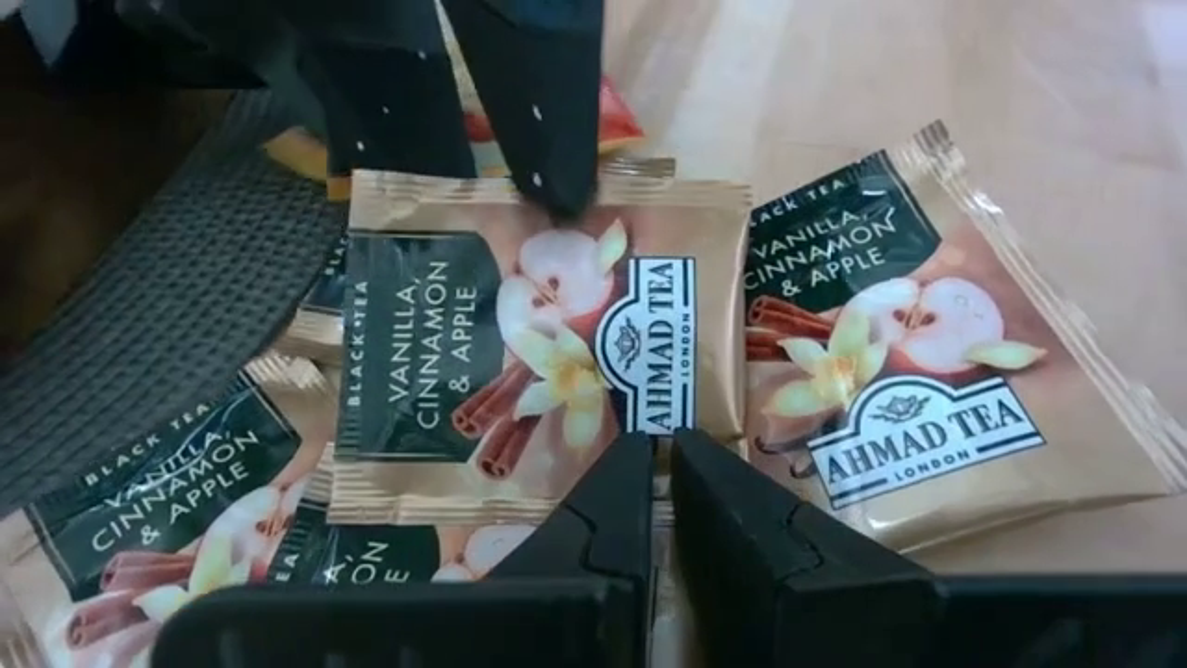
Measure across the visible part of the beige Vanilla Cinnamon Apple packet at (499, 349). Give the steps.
Real size: about 6.9 cm
Endpoints: (345, 346), (740, 355)
Size in pixels = sqrt((740 - 345)^2 + (355 - 346)^2) = 395 px
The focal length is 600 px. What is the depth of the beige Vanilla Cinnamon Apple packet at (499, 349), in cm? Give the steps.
Distance from the camera = focal length * real size / size in pixels = 600 * 6.9 / 395 = 10.5 cm
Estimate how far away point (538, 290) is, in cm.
10.8
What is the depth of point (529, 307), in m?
0.108
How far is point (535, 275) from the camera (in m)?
0.109
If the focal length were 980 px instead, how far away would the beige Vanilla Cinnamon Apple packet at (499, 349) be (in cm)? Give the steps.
Distance from the camera = focal length * real size / size in pixels = 980 * 6.9 / 395 = 17.1 cm
